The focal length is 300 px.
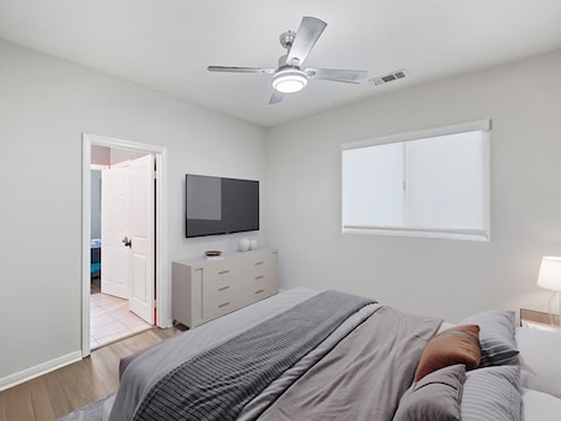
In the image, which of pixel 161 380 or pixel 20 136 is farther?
pixel 20 136

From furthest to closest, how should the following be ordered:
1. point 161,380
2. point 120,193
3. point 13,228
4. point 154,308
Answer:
point 120,193
point 154,308
point 13,228
point 161,380

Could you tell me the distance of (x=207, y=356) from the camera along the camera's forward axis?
1.42 m

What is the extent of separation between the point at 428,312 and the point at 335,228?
4.49 ft

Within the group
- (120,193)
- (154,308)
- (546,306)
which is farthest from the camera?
(120,193)

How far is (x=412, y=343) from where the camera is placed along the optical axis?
1.73 m

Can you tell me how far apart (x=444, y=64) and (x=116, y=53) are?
2885 mm

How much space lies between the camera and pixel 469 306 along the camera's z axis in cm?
306

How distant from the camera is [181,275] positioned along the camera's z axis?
127 inches

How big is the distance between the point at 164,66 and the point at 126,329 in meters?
2.80

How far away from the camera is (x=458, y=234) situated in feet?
10.4

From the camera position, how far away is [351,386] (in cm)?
132

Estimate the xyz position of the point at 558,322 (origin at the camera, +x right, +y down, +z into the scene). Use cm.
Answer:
(220, 90, 262)

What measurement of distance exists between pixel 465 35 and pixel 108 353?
406cm

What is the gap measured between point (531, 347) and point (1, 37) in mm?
3906

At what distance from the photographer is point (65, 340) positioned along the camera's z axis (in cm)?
242

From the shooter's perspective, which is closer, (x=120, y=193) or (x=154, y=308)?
(x=154, y=308)

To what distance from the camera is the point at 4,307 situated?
2.07 metres

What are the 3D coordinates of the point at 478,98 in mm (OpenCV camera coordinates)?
(1850, -1058, 3012)

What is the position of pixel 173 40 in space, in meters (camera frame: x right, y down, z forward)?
(-0.85, -1.33, 2.22)

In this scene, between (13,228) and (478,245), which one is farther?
(478,245)

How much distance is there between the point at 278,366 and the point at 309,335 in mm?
364

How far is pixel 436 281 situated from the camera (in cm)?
322
